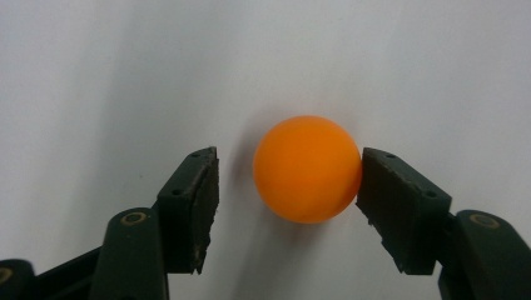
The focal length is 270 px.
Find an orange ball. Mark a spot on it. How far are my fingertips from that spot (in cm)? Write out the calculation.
Where the fingertips would meet: at (288, 168), depth ~ 11.4 cm
Orange ball: at (307, 164), depth ~ 9.0 cm
Forward = object depth - fingertip depth = 9.0 - 11.4 = -2.4 cm
Right of the fingertips ~ 0.4 cm
Down from the fingertips ~ -0.3 cm
Total distance = sqrt(forward**2 + right**2 + down**2) = sqrt((-2.4)**2 + 0.4**2 + (-0.3)**2) = 2.5 cm
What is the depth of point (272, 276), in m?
0.129
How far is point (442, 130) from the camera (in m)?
0.125
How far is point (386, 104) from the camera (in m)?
0.126
